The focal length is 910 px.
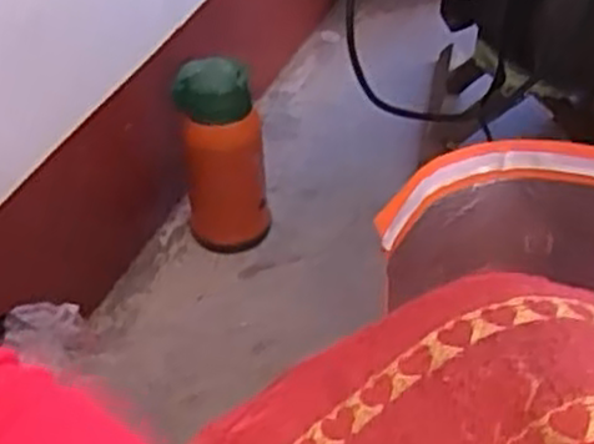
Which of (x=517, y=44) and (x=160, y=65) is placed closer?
(x=517, y=44)

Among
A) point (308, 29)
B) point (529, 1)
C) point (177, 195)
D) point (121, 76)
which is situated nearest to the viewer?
point (529, 1)

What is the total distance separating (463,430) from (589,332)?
0.06m

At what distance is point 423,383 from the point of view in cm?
31.5

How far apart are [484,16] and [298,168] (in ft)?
1.25

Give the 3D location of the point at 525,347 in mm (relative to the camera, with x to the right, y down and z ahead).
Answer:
(78, 43, 310)

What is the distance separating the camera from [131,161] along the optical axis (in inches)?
36.73

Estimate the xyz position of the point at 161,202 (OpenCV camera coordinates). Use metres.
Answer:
(-0.141, -0.021, 0.978)

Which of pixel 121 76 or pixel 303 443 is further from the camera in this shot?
pixel 121 76

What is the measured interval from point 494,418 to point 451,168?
0.32 metres

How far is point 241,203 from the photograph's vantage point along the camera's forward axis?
0.93 m

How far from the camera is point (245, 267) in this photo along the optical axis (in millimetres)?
943

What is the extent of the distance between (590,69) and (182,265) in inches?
17.91

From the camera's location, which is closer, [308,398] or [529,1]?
[308,398]

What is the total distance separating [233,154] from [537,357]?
61.6cm

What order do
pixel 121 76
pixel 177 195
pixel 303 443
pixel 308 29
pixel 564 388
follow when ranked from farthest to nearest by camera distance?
pixel 308 29, pixel 177 195, pixel 121 76, pixel 303 443, pixel 564 388

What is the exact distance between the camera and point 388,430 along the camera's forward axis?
0.31 meters

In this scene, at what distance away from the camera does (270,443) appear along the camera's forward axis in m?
0.33

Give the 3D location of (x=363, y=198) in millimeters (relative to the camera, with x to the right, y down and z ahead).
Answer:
(71, -25, 970)

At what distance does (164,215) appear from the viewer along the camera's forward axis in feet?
3.25

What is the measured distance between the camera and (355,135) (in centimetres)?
108.4

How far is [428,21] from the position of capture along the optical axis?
1159 millimetres

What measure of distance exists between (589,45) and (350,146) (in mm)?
411
